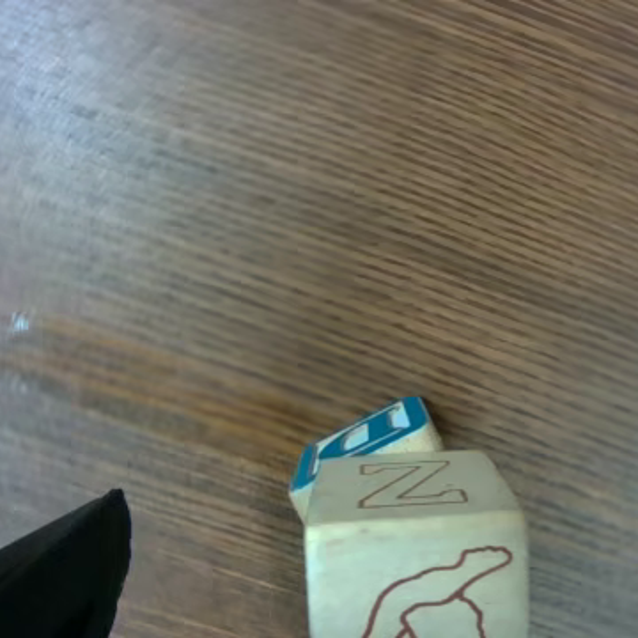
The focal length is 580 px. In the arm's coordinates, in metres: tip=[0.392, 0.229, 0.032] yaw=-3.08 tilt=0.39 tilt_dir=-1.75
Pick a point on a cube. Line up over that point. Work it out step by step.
Cube: at (417, 546)
Spot straight below the gripper: (404, 528)
Offset right in the image ≈ 0.001 m
Offset up in the image ≈ 0.003 m
Image right, in the arm's axes = (cos(yaw), sin(yaw)) = (cos(-3.08), sin(-3.08)) = (-0.998, -0.062)
Image up, in the arm's axes = (-sin(yaw), cos(yaw)) = (0.062, -0.998)
Move = offset right × image right + offset up × image up = 0.001 × (-0.998, -0.062) + 0.003 × (0.062, -0.998) = (-0.001, -0.003) m
Target = tip + move = (0.392, 0.229) + (-0.001, -0.003) = (0.391, 0.226) m
Distance to move = √((-0.001)² + (-0.003)²) = 0.003 m
Lined up to begin with (within 0.02 m)? 0.003 < 0.02, so yes
